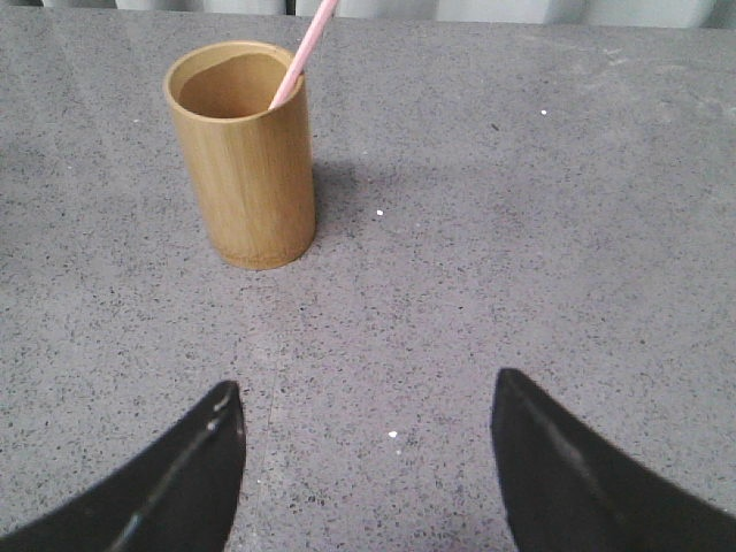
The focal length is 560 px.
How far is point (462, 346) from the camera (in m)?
0.37
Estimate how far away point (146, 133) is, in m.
0.50
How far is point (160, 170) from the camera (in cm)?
46.7
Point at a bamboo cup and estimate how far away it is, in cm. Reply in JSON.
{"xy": [246, 152], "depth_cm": 31.6}
